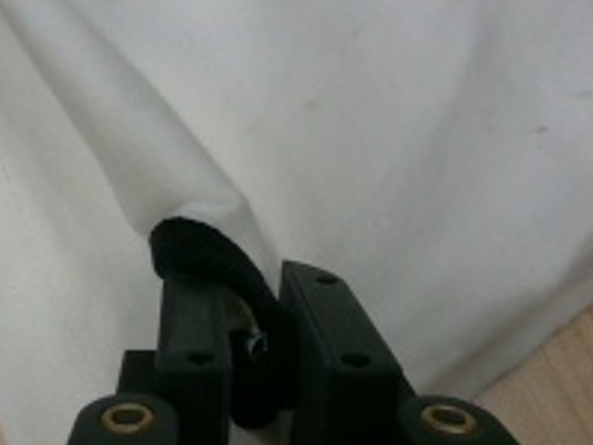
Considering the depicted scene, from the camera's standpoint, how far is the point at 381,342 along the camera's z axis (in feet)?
0.26

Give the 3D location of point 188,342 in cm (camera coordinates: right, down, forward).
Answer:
(-1.3, 1.5, 7.7)

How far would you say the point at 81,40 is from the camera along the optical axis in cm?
13.8

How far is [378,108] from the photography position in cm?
15.7

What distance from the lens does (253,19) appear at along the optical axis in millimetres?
169

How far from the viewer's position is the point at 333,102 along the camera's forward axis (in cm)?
15.7

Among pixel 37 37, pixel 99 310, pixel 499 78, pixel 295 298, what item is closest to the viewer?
pixel 295 298

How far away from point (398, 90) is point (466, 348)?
0.06 metres

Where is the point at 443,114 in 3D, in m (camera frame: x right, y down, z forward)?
(0.033, -0.024, 0.158)

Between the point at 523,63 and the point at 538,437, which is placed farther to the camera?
the point at 523,63

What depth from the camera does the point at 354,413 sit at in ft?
0.24

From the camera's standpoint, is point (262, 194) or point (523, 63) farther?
point (523, 63)

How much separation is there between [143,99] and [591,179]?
95 millimetres

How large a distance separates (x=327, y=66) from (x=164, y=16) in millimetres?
44

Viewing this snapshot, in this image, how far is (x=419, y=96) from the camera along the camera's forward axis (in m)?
0.16

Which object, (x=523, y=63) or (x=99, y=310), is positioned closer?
(x=99, y=310)

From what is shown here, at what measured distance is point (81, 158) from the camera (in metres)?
0.13

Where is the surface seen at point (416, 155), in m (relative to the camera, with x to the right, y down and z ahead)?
(0.026, -0.014, 0.151)

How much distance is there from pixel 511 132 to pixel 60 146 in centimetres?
10.0

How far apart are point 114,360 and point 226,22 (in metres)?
0.10

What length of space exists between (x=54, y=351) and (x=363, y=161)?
7.8 centimetres

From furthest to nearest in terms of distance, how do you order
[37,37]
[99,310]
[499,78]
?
1. [499,78]
2. [37,37]
3. [99,310]

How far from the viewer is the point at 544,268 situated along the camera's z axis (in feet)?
0.46
